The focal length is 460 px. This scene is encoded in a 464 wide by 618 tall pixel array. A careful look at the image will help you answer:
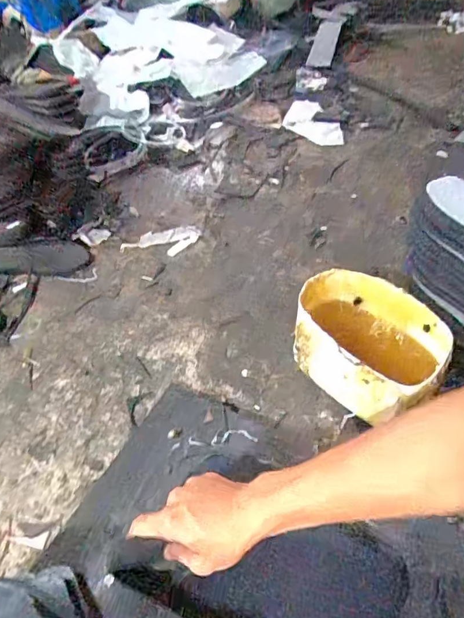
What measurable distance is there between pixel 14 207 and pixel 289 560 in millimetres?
761

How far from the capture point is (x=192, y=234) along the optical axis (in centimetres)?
89.3

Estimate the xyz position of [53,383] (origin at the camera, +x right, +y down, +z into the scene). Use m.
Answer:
(-0.266, 0.112, 0.686)

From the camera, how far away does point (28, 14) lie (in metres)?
1.439

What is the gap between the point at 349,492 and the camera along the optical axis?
14.39 inches

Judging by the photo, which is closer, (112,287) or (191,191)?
(112,287)

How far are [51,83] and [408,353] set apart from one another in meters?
1.041

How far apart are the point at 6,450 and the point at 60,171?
1.834 ft

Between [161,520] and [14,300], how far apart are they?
0.538 metres

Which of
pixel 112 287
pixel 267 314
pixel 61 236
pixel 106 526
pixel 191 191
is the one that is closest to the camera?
pixel 106 526

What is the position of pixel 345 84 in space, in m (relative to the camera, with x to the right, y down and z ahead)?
(0.305, -0.605, 1.240)

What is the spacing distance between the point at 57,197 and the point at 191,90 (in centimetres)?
51.4

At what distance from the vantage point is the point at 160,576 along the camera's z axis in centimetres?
50.9

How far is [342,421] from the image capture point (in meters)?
0.607

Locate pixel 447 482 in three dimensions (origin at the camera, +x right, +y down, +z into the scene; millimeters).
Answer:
(156, 126, 336)

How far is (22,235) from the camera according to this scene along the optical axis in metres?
0.872

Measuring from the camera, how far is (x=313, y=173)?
0.967m

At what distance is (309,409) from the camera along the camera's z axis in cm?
63.0

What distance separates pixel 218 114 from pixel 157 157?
0.230 metres

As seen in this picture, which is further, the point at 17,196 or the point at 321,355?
the point at 17,196

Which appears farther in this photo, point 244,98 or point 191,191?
point 244,98

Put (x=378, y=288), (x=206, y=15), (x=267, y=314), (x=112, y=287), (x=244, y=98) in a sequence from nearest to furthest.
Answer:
(x=378, y=288) < (x=267, y=314) < (x=112, y=287) < (x=244, y=98) < (x=206, y=15)

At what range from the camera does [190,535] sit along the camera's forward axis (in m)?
0.414
